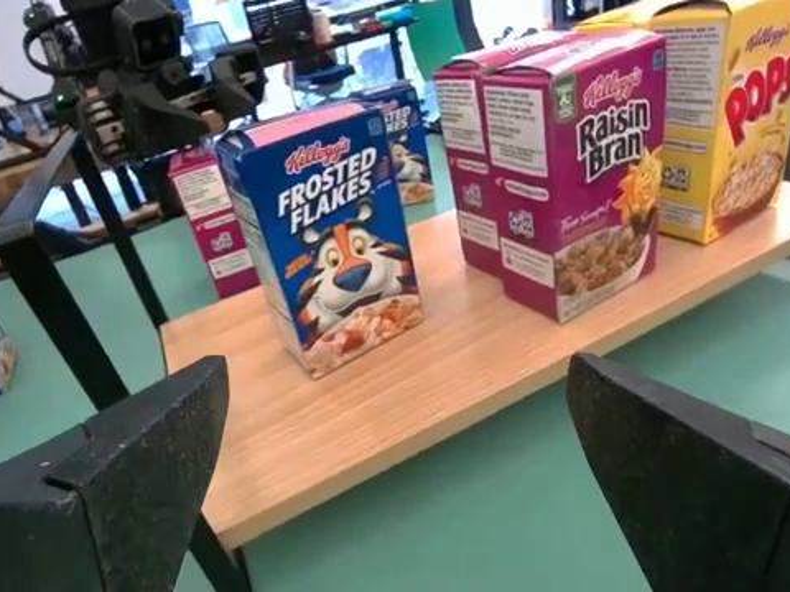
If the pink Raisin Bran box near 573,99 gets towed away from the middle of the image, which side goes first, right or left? Right
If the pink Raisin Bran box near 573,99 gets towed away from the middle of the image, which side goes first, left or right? Right
